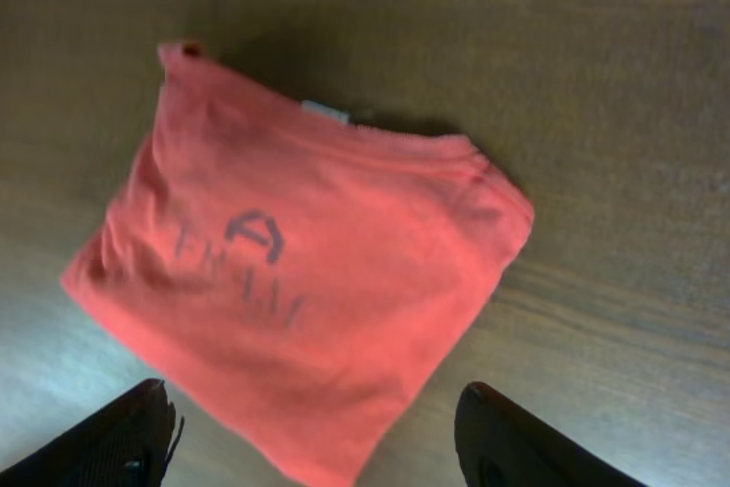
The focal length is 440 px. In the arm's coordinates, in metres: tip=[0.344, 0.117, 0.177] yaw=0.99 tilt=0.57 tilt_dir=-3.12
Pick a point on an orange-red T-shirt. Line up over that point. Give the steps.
Orange-red T-shirt: pixel (287, 268)
Going straight down, the gripper lands at: (412, 313)
Error right in the picture ≈ -0.074 m
Error up in the picture ≈ 0.025 m
Picture right, in the arm's axes = (cos(yaw), sin(yaw)) = (cos(0.99), sin(0.99)) = (0.549, 0.836)
Picture up, in the arm's axes = (-sin(yaw), cos(yaw)) = (-0.836, 0.549)
Move = error right × picture right + error up × picture up = -0.074 × (0.549, 0.836) + 0.025 × (-0.836, 0.549) = (-0.062, -0.048) m
New position = tip + move = (0.344, 0.117) + (-0.062, -0.048) = (0.282, 0.069) m
Distance to move = √((-0.062)² + (-0.048)²) = 0.078 m
Lined up before moving (within 0.02 m)? 0.078 ≥ 0.02, so no
